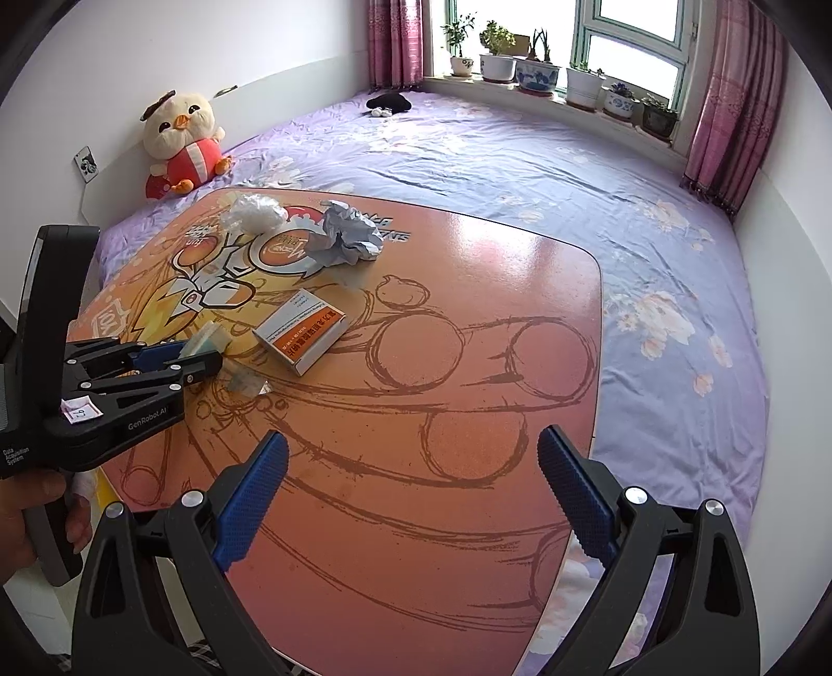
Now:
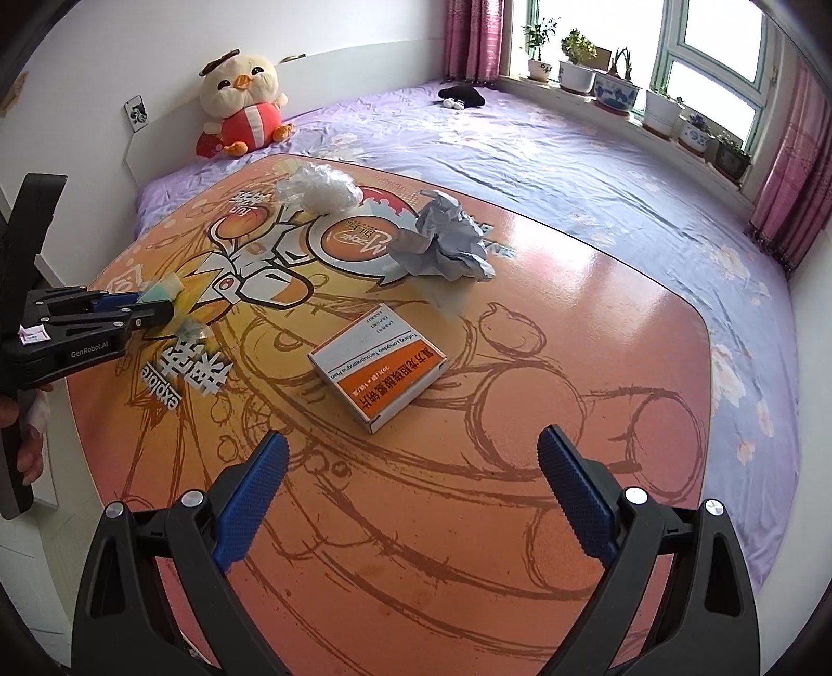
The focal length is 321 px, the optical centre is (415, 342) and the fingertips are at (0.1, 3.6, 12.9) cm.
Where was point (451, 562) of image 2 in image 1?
[363, 459]
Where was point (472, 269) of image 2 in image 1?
[362, 252]
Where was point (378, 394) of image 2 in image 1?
[298, 345]
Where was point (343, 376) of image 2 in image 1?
[275, 339]
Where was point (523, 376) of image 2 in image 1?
[410, 322]
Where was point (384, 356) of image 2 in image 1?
[302, 321]
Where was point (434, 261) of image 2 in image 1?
[341, 253]
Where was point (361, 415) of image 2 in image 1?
[292, 364]
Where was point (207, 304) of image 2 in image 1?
[179, 316]
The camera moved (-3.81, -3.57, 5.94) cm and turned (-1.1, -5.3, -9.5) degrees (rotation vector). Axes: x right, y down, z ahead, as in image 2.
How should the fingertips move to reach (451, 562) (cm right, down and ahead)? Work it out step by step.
Same point in image 1: (363, 459)
Lens distortion: too large to triangulate
Depth ≈ 11.1 cm
Right of the camera ≈ 1.5 cm
Down from the camera ≈ 9.2 cm
Offset = (right, down, depth) − fingertips = (1.5, 9.2, 11.1) − (0.1, 3.6, 12.9) = (1.4, 5.6, -1.8) cm
Between the fingers? no
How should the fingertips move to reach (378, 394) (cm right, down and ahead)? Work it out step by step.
Same point in image 1: (298, 345)
Lens distortion: small
Without the rotation = (298, 345) rotated by (1.1, 5.3, 9.5) degrees = (332, 322)
Shift in y = 322 − 394 = -72 px
Pixels from centre = 322 − 342 = -20 px
Depth = (focal length × move down − pixels from centre × move ahead) / shift = (321 × (-3.57) − (-20) × 5.94) / (-72) = (-1145.97 − (-118.8)) / (-72) = -1027.17 / (-72) = 14.3 cm
Right of the camera = (x − centre x) × depth / focal length = (378 − 415) × 14.3 / 321 = -1.6 cm
Down from the camera = (y − centre y) × depth / focal length = (394 − 342) × 14.3 / 321 = 2.3 cm
Offset = (right, down, depth) − fingertips = (-1.6, 2.3, 14.3) − (0.1, 3.6, 12.9) = (-1.7, -1.3, 1.4) cm
Between the fingers? no
